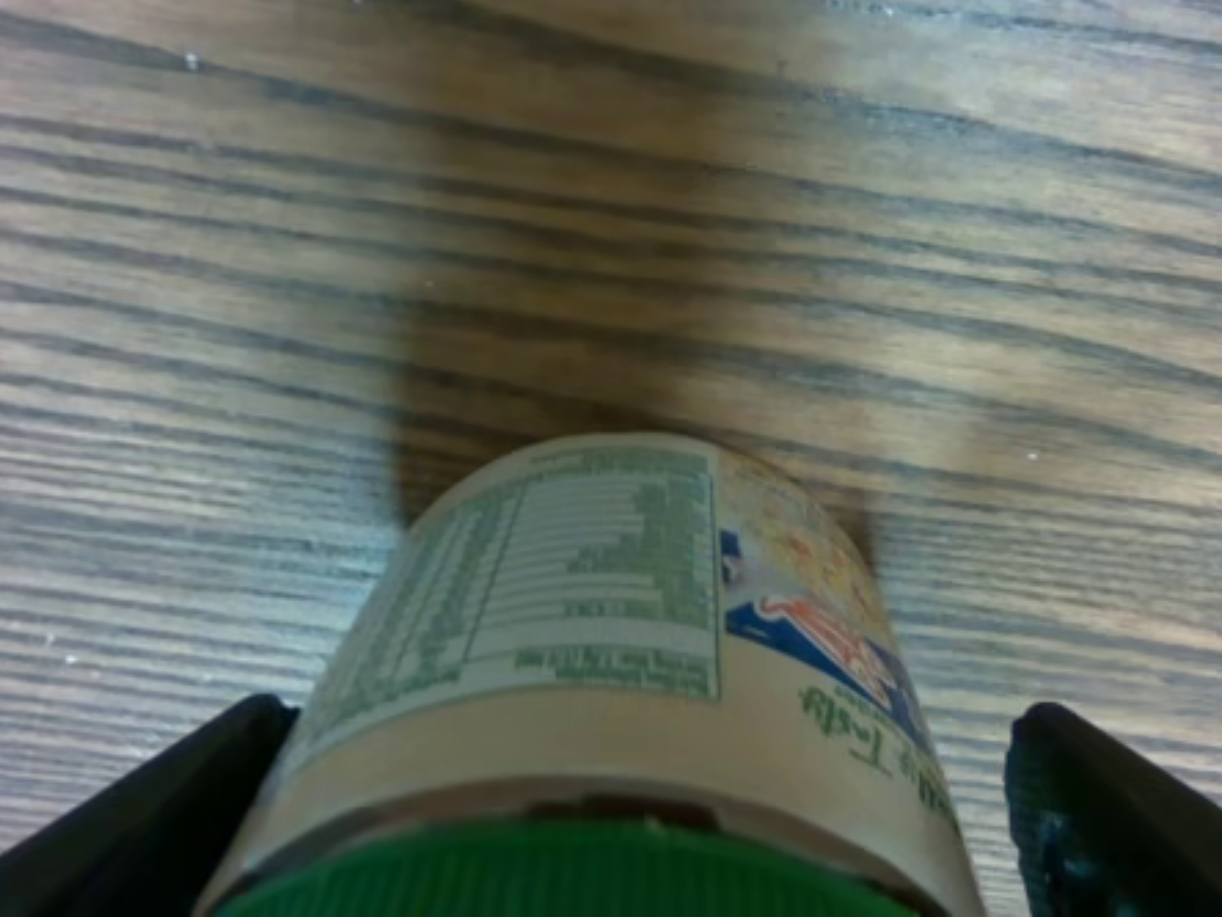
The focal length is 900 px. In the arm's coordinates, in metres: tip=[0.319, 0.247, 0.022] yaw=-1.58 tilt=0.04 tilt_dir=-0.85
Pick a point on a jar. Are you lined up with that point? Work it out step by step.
Jar: pixel (606, 645)
Going straight down, the gripper lands at: (674, 591)
Offset right in the picture: about -0.006 m
Offset up in the picture: about 0.024 m (measured parallel to the ground, though from here the point appears below the landing spot)
Picture right, in the arm's axes = (cos(yaw), sin(yaw)) = (cos(-1.58), sin(-1.58)) = (-0.009, -1.000)
Picture up, in the arm's axes = (-sin(yaw), cos(yaw)) = (1.000, -0.009)
Move = offset right * picture right + offset up * picture up = -0.006 * (-0.009, -1.000) + 0.024 * (1.000, -0.009) = (0.024, 0.006) m
Goal = tip + move = (0.319, 0.247) + (0.024, 0.006) = (0.343, 0.253) m
Distance to move = sqrt(0.024^2 + 0.006^2) = 0.025 m
Lined up (within 0.02 m)? 0.025 >= 0.02, so no
